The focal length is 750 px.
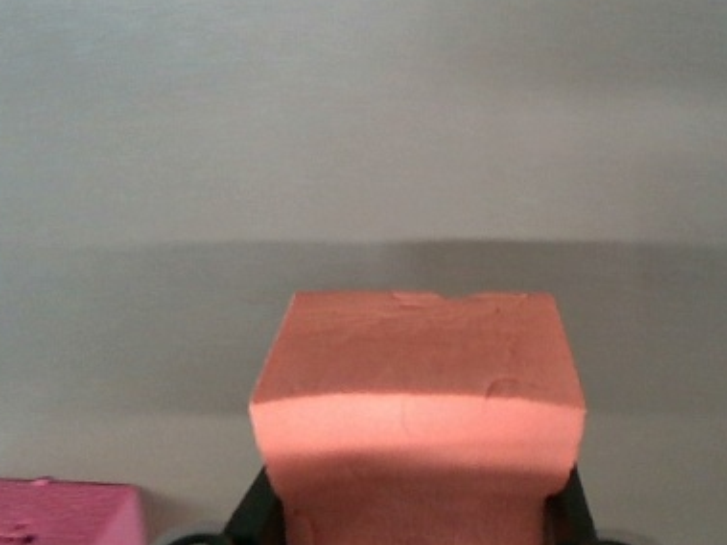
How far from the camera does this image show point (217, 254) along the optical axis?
9.88 inches

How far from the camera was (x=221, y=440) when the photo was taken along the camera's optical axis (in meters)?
0.28

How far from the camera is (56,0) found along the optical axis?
0.23 metres

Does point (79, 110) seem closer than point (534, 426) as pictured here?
No

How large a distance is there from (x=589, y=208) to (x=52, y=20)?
171 mm

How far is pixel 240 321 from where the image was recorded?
10.21 inches

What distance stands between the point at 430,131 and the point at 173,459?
6.04 inches

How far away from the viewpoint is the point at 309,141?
0.23 m

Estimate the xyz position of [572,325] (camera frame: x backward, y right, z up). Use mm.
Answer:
(-242, 70, -18)

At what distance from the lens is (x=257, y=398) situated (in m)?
0.14

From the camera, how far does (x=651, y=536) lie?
0.27 m

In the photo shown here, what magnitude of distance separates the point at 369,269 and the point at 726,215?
0.12 meters

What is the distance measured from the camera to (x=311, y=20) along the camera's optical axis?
218mm

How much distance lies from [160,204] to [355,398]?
0.14m

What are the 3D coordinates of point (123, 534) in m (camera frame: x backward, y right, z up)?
(-0.285, -0.085, -0.094)

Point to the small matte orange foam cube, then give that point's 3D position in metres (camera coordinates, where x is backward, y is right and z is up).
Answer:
[411,478], at (-0.139, 0.009, -0.038)

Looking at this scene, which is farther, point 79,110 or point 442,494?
point 79,110

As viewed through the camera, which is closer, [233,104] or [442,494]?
[442,494]
